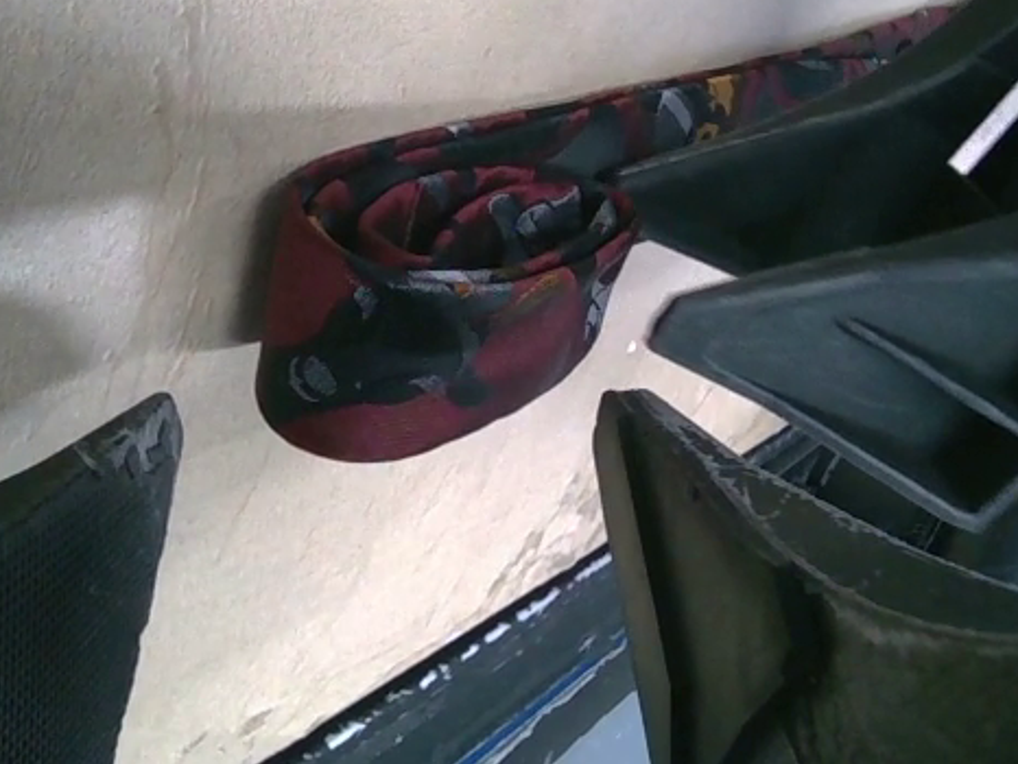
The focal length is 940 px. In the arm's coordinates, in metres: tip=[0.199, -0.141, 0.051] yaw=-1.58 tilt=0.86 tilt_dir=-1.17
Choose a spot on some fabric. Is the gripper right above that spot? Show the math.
Fabric: pixel (457, 223)
Spot straight below the gripper: (345, 373)
Offset right in the picture ~ 0.037 m
Offset up in the picture ~ 0.011 m
Picture right, in the arm's axes = (cos(yaw), sin(yaw)) = (cos(-1.58), sin(-1.58)) = (-0.009, -1.000)
Picture up, in the arm's axes = (-sin(yaw), cos(yaw)) = (1.000, -0.009)
Move = offset right * picture right + offset up * picture up = 0.037 * (-0.009, -1.000) + 0.011 * (1.000, -0.009) = (0.011, -0.037) m
Goal = tip + move = (0.199, -0.141) + (0.011, -0.037) = (0.210, -0.178) m
Distance to move = sqrt(0.011**2 + (-0.037)**2) = 0.039 m
Lined up (within 0.02 m)? 0.039 >= 0.02, so no
